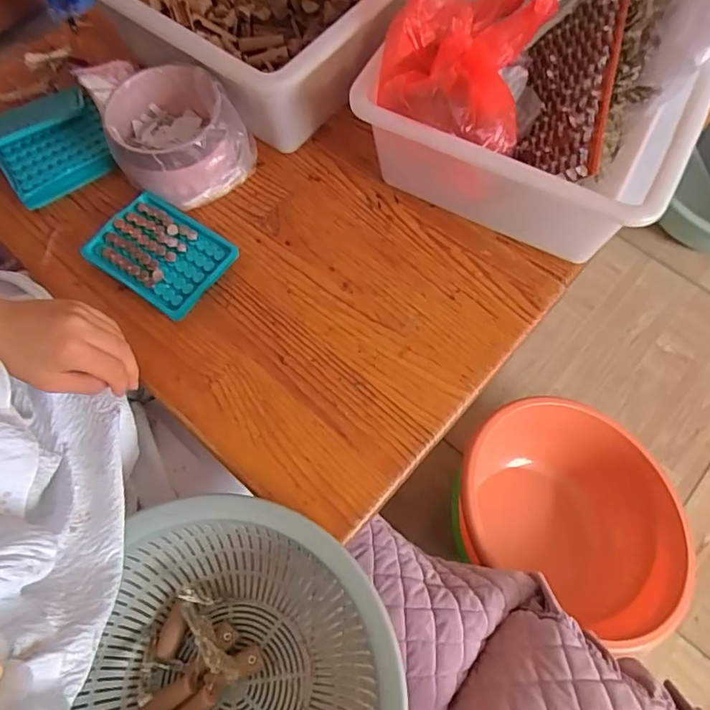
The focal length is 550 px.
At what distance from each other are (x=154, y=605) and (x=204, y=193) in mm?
399

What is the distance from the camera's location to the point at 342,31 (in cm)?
51.7

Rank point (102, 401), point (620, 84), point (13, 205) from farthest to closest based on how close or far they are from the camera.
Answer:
point (13, 205) → point (620, 84) → point (102, 401)

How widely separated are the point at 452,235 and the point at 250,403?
0.265 m

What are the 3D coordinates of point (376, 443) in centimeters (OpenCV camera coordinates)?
(1.9, 7.8, 48.3)

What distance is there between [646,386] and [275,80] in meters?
0.933

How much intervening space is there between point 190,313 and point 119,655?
30.9 cm

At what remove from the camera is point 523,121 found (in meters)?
0.530

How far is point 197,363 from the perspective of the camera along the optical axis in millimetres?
513

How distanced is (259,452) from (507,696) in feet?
1.071

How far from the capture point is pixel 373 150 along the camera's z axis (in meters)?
0.601

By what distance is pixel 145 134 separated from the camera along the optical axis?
1.896ft

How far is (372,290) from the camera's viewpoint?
544mm

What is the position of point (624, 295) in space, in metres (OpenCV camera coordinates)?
(0.561, -0.125, 1.140)

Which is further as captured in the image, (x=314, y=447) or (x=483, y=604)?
(x=483, y=604)

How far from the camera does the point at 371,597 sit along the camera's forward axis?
0.403m

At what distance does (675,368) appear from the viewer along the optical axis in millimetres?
1093

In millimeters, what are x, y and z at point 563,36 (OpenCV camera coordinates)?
(219, -335, 576)

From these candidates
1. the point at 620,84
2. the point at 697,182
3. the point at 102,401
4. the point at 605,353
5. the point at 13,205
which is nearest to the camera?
the point at 102,401

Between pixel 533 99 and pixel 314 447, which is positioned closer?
pixel 314 447

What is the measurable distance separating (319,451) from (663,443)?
831mm

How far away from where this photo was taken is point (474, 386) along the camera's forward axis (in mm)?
504

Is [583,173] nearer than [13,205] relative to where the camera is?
Yes
